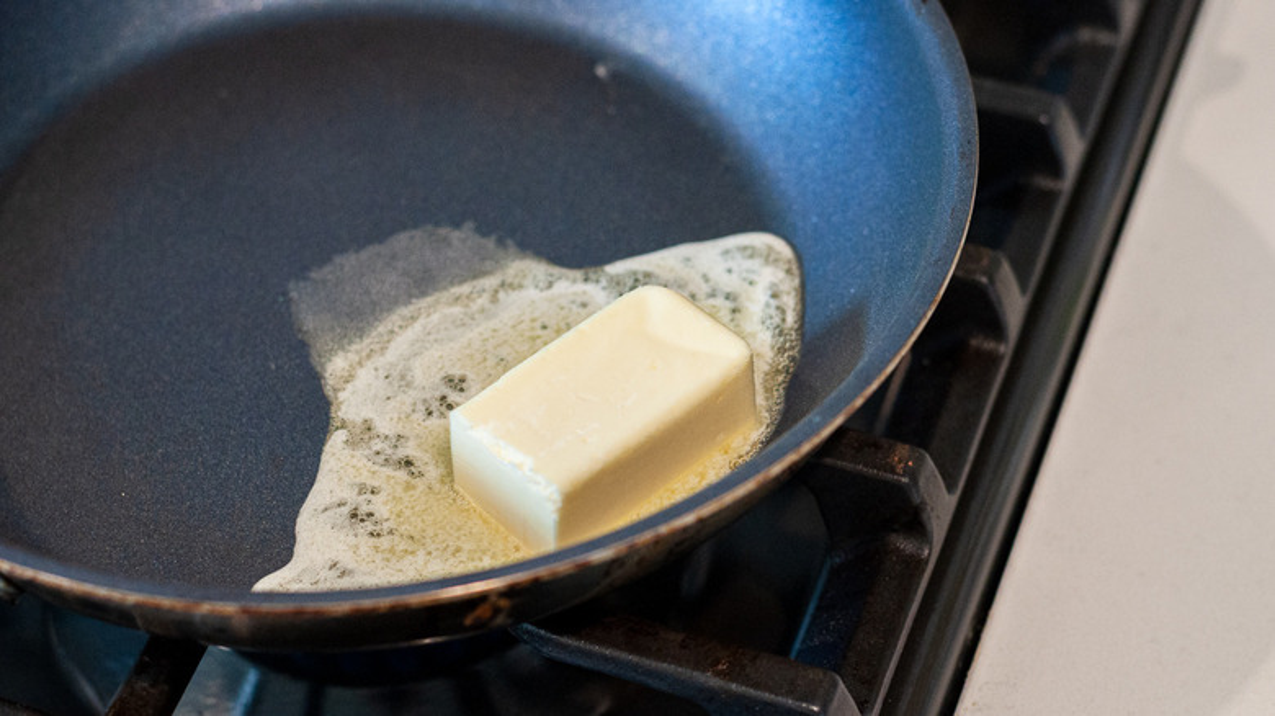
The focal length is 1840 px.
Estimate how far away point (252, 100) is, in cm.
46.2
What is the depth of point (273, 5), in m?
0.479
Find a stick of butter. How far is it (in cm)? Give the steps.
Location: (602, 417)
Edge pixels: (468, 496), (742, 339)
Span in the image = √((742 − 468)² + (496 − 339)²) = 316 px
True span ≈ 6.2 cm
Distance = focal length × true span ÷ span in the image = 1840 × 6.2 ÷ 316 = 36.1 cm
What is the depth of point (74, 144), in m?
0.448
